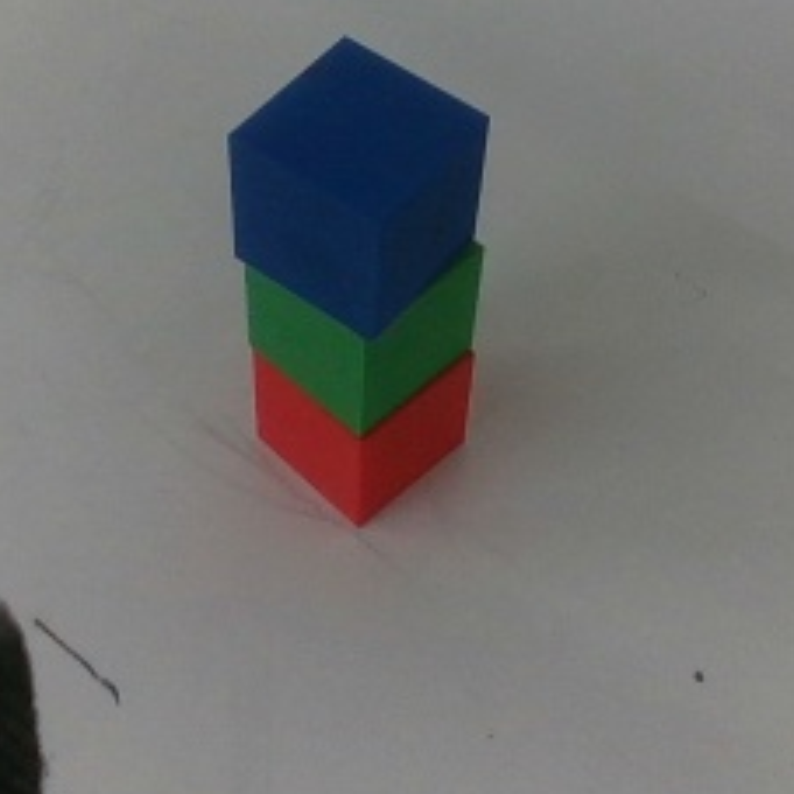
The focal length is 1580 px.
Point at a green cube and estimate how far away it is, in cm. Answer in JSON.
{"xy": [355, 372], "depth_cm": 45.2}
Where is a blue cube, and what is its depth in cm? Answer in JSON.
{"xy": [355, 159], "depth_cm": 41.0}
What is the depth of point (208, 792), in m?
0.459
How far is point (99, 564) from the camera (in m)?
0.500
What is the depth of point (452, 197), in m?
0.426
